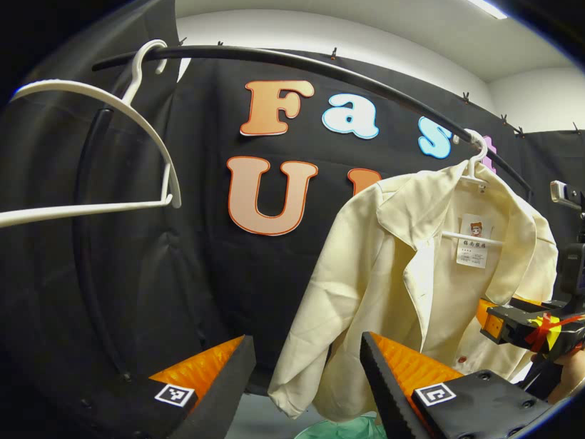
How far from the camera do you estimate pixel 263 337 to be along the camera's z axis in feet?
2.86

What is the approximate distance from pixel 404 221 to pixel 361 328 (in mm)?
195

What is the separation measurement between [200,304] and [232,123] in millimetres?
860

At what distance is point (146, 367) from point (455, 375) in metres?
0.89

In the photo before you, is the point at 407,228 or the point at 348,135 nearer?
the point at 407,228

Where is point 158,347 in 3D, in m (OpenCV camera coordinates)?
(-0.503, 0.511, 0.599)

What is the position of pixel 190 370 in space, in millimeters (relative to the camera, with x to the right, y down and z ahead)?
(-54, 84, 82)

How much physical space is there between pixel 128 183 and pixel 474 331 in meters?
0.96

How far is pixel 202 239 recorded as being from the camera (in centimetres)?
87.1

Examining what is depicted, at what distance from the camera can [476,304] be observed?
0.839 ft

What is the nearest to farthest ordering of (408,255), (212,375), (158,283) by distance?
1. (212,375)
2. (408,255)
3. (158,283)

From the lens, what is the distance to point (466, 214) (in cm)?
28.1

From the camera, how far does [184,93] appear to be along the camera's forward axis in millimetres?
772

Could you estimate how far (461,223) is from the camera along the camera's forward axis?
284mm

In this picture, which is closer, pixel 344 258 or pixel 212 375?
pixel 212 375

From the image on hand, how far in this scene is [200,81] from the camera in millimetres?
787

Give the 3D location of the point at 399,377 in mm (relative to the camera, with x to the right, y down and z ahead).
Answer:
(48, 82, 72)

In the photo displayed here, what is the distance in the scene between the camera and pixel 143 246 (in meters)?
0.65

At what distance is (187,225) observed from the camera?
830mm

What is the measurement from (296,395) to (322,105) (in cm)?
104.7

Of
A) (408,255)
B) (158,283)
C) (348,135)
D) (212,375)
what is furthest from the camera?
(348,135)

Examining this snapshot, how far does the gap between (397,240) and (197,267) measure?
79.8cm

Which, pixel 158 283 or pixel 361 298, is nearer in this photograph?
pixel 361 298
